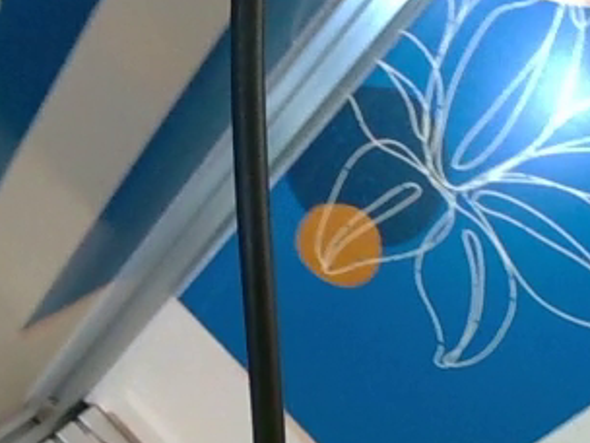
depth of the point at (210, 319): 59 cm
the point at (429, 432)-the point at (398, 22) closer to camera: the point at (398, 22)
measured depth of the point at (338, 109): 50 cm
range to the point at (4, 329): 44 cm
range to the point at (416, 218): 50 cm
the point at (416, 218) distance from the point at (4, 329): 27 cm
